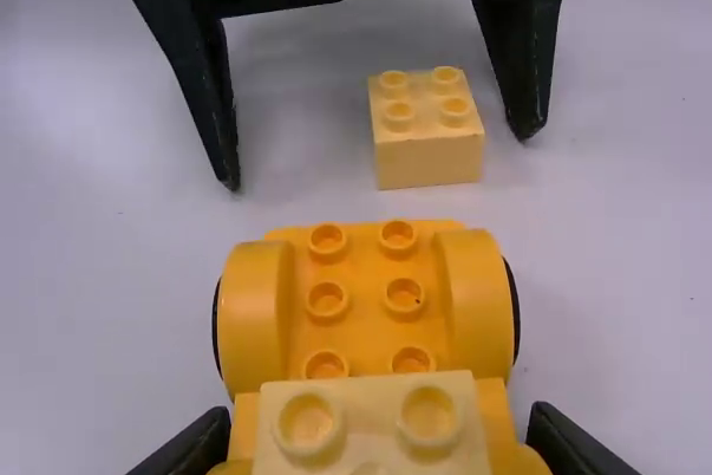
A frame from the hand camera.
[INFO] the yellow block at (x=321, y=300) distance along gripper axis: 13 mm
[INFO] in-plane offset from the gripper's centerline to the yellow block at (x=321, y=300): left by 13 mm, up by 24 mm
